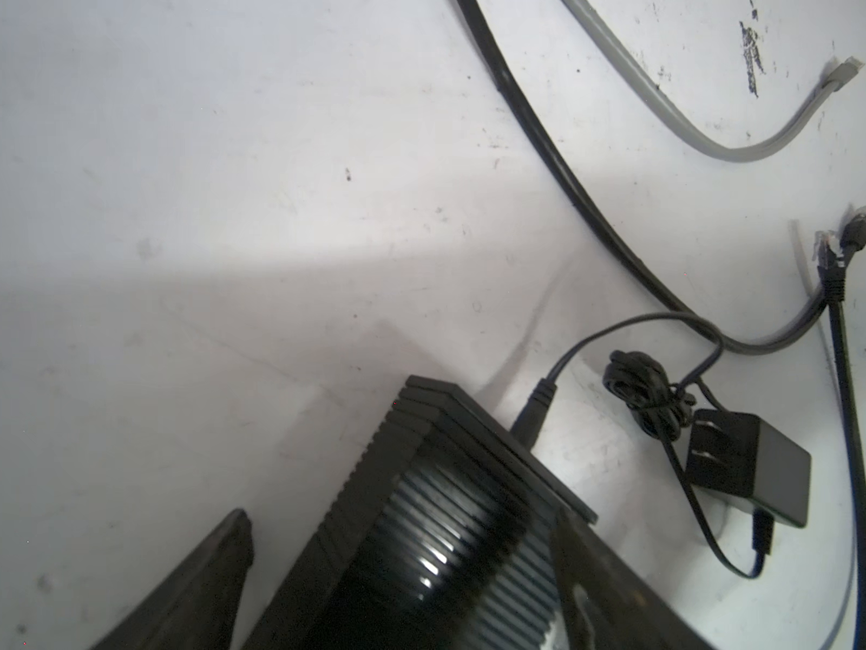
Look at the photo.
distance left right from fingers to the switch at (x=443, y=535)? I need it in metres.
0.012 metres right
